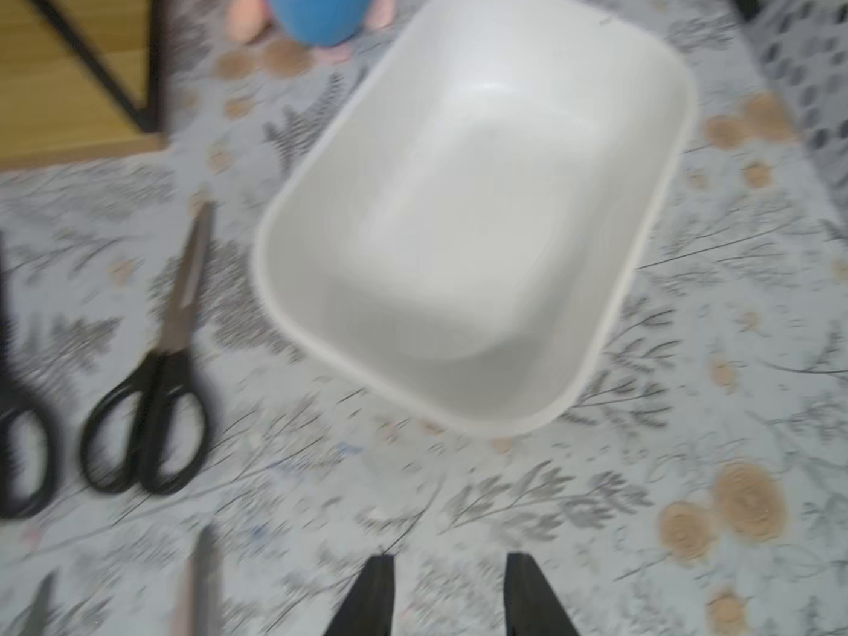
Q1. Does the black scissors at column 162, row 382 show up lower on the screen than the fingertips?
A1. Nope.

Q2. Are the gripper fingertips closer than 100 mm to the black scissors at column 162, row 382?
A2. Nope.

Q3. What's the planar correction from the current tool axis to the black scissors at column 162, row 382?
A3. Left: 160 mm / down: 29 mm.

